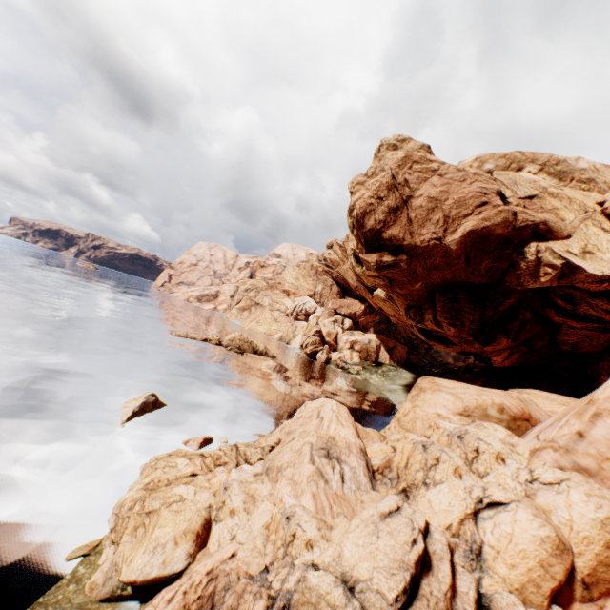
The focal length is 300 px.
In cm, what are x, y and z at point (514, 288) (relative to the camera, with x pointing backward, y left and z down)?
(-3678, -2523, -201)

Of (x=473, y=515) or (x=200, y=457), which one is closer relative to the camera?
(x=473, y=515)

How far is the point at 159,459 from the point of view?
11781 mm

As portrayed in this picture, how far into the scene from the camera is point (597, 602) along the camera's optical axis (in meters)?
6.66

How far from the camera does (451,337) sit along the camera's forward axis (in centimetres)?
4322

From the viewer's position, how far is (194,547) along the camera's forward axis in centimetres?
789

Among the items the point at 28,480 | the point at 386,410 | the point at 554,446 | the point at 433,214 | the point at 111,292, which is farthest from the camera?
the point at 111,292

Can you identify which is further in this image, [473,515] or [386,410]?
[386,410]

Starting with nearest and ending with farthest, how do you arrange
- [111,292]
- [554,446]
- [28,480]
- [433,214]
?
1. [554,446]
2. [28,480]
3. [433,214]
4. [111,292]

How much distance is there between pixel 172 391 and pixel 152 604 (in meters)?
18.2

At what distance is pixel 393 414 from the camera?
129 ft

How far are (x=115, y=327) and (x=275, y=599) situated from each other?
39421mm

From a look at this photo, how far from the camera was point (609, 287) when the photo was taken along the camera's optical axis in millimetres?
30328

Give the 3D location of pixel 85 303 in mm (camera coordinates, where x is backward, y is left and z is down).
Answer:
(-47031, 33877, -220)

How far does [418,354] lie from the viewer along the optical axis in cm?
7775

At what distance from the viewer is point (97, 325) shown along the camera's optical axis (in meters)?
36.2

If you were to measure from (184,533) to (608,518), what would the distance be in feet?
32.5

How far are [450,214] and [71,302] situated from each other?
52117 mm

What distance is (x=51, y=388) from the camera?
18.1 m

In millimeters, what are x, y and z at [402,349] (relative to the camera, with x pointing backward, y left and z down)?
(-73312, -23483, 10653)

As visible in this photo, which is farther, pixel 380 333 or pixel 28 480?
pixel 380 333

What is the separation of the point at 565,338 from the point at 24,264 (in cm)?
10327

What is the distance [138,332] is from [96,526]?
3307 centimetres
